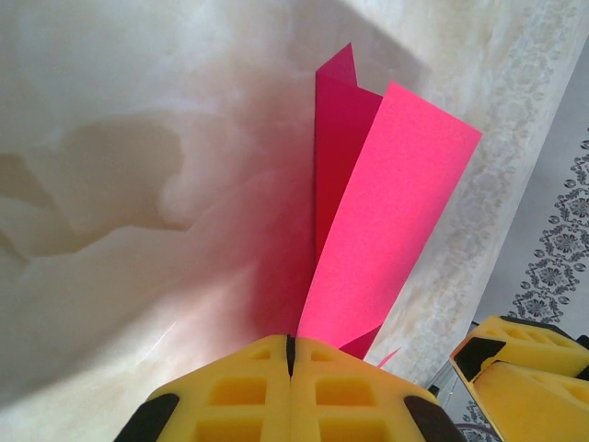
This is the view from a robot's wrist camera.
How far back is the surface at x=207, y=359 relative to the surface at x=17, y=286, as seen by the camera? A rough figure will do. 5 cm more distance.
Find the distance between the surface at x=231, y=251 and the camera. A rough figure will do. It's roughly 11 cm from the lens.
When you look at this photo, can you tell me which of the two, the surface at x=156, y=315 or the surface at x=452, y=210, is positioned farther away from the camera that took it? the surface at x=452, y=210
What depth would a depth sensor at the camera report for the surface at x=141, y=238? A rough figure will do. About 8 cm from the camera.
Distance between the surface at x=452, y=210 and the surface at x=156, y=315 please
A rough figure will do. Straight line: 24 cm.
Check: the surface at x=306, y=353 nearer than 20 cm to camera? yes
